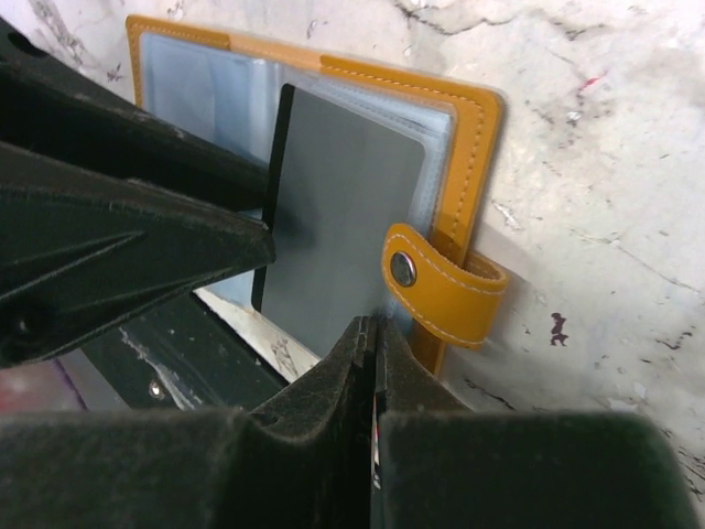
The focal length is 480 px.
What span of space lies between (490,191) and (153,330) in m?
0.218

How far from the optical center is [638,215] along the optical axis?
10.1 centimetres

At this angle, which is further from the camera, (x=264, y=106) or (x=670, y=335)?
(x=264, y=106)

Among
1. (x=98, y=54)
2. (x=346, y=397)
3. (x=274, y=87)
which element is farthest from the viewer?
(x=98, y=54)

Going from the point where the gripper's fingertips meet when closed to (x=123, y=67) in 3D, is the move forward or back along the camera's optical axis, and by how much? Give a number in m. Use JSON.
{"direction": "forward", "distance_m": 0.072}

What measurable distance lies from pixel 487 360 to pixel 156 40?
0.566 feet

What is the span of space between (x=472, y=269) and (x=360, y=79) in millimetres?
62

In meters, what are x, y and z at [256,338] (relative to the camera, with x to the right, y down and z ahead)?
(-0.041, 0.032, 0.213)

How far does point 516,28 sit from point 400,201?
2.06 inches

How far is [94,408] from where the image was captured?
370mm

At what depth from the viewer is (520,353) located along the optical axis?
129 millimetres

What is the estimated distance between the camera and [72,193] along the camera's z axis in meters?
0.121

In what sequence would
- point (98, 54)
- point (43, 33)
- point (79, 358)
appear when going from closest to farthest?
point (98, 54)
point (43, 33)
point (79, 358)

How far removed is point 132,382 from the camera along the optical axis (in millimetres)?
309

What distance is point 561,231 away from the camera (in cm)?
11.3

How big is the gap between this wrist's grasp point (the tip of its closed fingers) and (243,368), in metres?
0.101

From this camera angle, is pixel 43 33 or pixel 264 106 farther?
pixel 43 33

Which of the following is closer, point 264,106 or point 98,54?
point 264,106

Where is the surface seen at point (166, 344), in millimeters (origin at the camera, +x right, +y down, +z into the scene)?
(-100, 43, 268)

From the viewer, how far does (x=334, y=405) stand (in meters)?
0.080

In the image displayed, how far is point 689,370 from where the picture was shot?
102 millimetres

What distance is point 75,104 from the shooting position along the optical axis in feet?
0.465

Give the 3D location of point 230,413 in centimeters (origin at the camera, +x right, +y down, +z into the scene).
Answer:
(-0.9, 1.1, 3.5)

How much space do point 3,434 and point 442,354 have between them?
12.2cm

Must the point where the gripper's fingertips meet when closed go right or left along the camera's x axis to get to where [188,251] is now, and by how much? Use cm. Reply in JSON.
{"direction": "left", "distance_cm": 5.5}

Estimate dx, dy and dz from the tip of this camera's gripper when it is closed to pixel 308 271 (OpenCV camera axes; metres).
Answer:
(-0.023, -0.017, 0.018)

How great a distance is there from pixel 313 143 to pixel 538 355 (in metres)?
0.092
